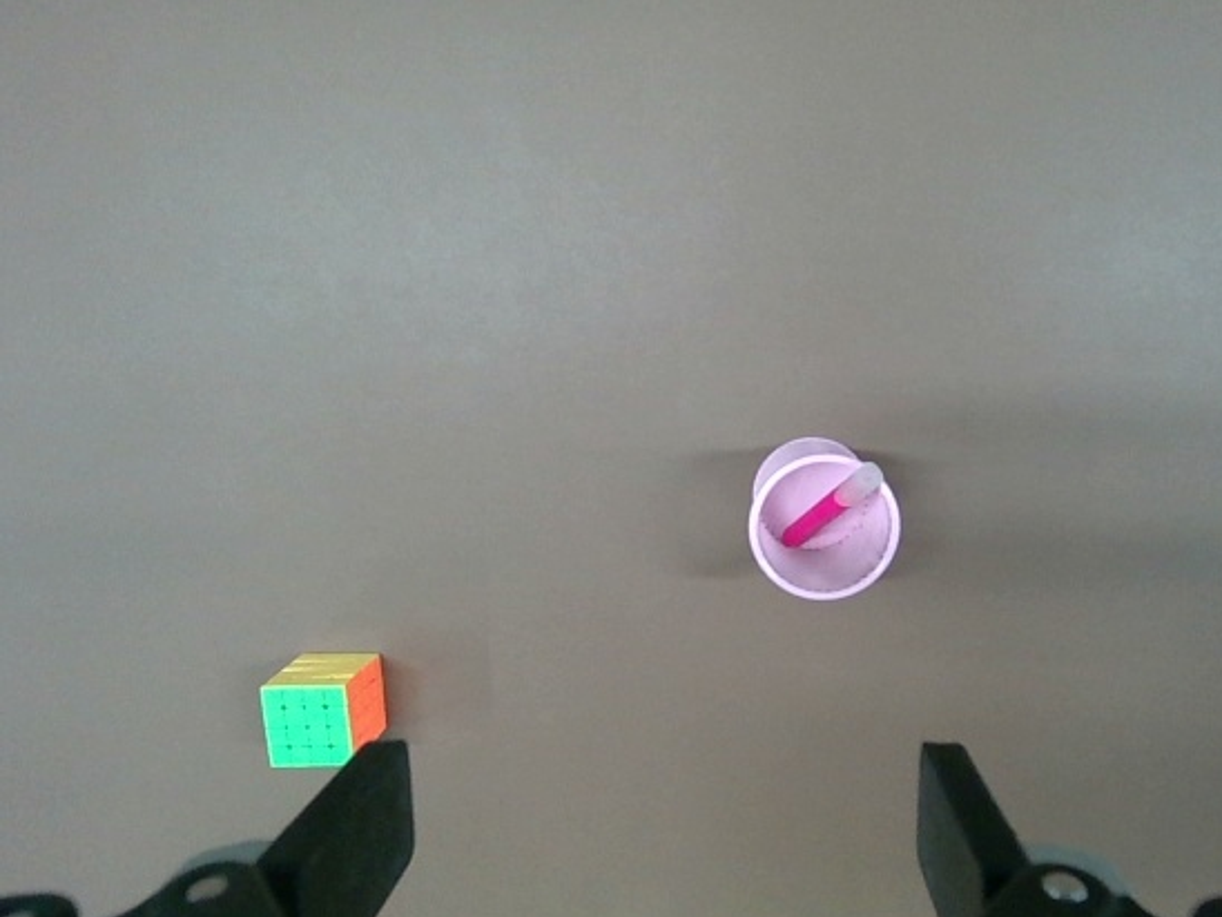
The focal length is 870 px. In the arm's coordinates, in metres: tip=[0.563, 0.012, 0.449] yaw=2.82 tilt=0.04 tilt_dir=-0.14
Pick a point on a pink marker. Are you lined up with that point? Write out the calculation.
Pink marker: pixel (864, 483)
Spot straight below the gripper: (731, 497)
Error right in the picture ≈ 0.081 m
Error up in the picture ≈ 0.021 m
Picture right, in the arm's axes = (cos(yaw), sin(yaw)) = (cos(2.82), sin(2.82)) = (-0.949, 0.316)
Picture up, in the arm's axes = (-sin(yaw), cos(yaw)) = (-0.316, -0.949)
Move = error right × picture right + error up × picture up = 0.081 × (-0.949, 0.316) + 0.021 × (-0.316, -0.949) = (-0.084, 0.006) m
Target = tip + move = (0.563, 0.012) + (-0.084, 0.006) = (0.479, 0.018) m
Distance to move = √((-0.084)² + 0.006²) = 0.084 m
Lined up (within 0.02 m)? 0.084 ≥ 0.02, so no
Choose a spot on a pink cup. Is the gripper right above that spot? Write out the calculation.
Pink cup: pixel (855, 549)
Spot straight below the gripper: (731, 497)
Error right in the picture ≈ 0.083 m
Error up in the picture ≈ -0.031 m
Picture right, in the arm's axes = (cos(yaw), sin(yaw)) = (cos(2.82), sin(2.82)) = (-0.949, 0.316)
Picture up, in the arm's axes = (-sin(yaw), cos(yaw)) = (-0.316, -0.949)
Move = error right × picture right + error up × picture up = 0.083 × (-0.949, 0.316) + (-0.031) × (-0.316, -0.949) = (-0.069, 0.056) m
Target = tip + move = (0.563, 0.012) + (-0.069, 0.056) = (0.494, 0.068) m
Distance to move = √((-0.069)² + 0.056²) = 0.089 m
Lined up (within 0.02 m)? 0.089 ≥ 0.02, so no
